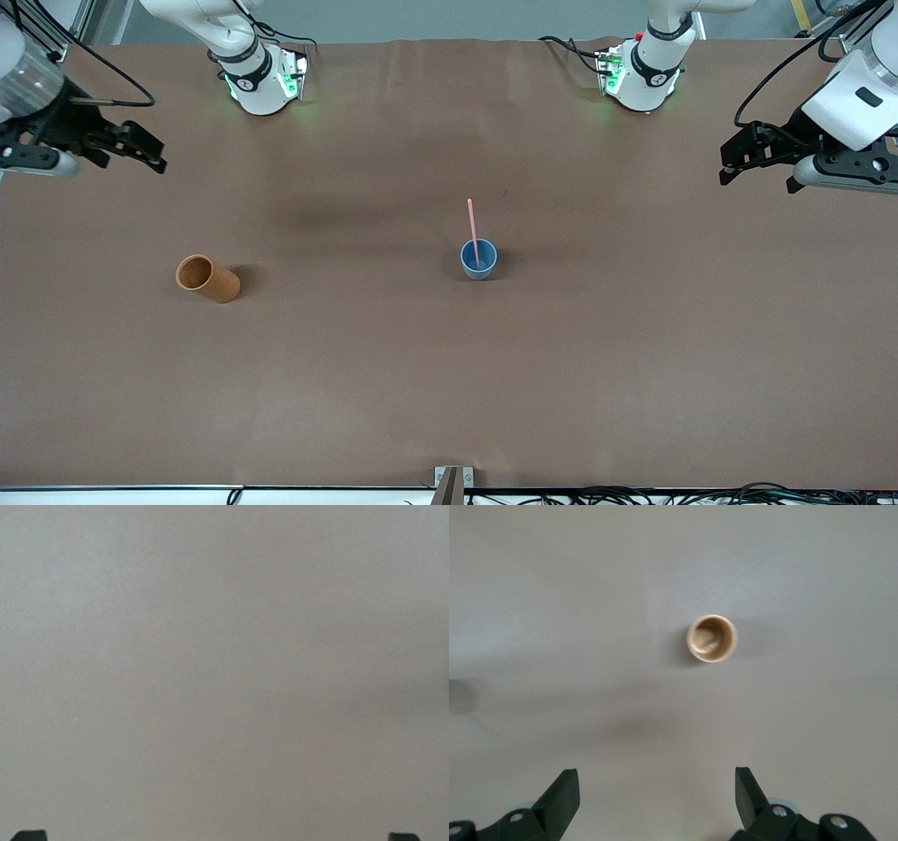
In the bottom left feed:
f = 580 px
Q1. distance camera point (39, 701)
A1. 0.640 m.

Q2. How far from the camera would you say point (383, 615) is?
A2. 0.620 m.

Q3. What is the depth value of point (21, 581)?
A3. 0.622 m.

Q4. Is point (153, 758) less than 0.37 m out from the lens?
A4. No.

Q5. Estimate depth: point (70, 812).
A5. 0.657 m.

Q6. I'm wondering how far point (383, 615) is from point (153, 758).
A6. 0.299 m.

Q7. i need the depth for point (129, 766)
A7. 0.649 m.

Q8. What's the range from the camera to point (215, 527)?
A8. 0.610 m.

